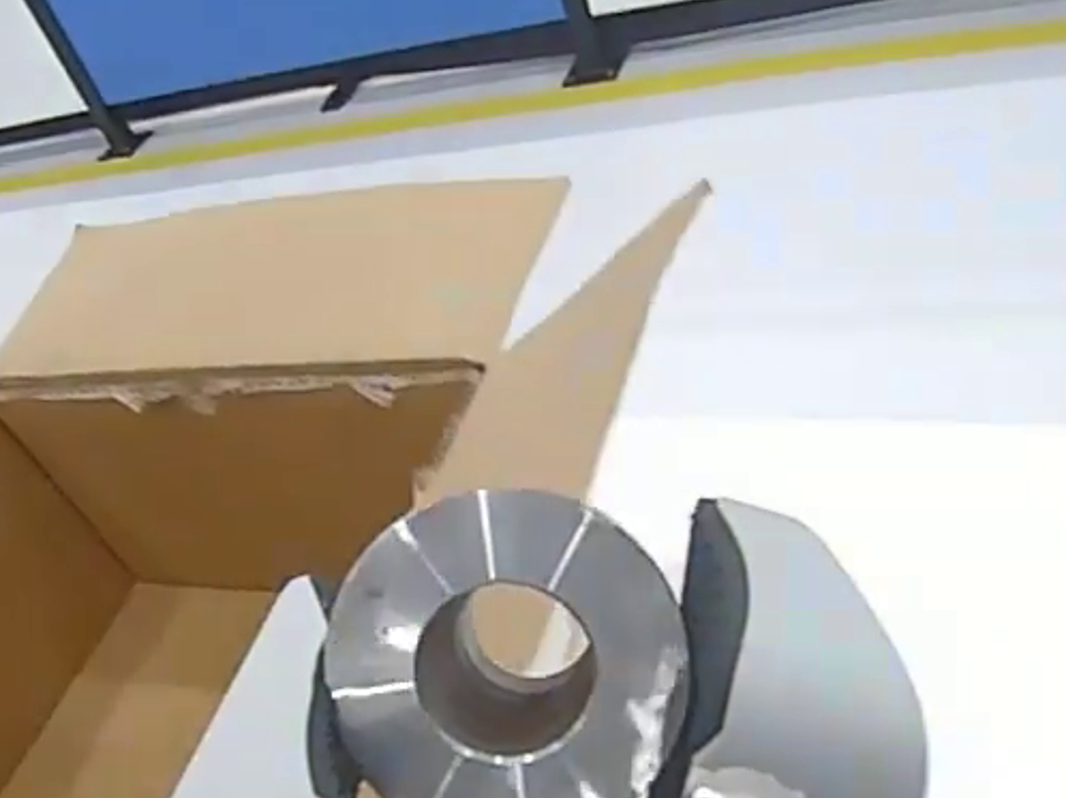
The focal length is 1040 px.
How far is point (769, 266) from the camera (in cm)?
174.8
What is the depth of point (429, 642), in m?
0.109
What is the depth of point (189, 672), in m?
0.556
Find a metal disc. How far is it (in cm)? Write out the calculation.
Pixel: (480, 749)
Edge pixels: (328, 628), (672, 707)
Apparent size = √((672 - 328)² + (707 - 628)²) = 353 px
True size ≈ 3.6 cm
Depth = focal length × true size / apparent size = 1040 × 3.6 / 353 = 10.6 cm
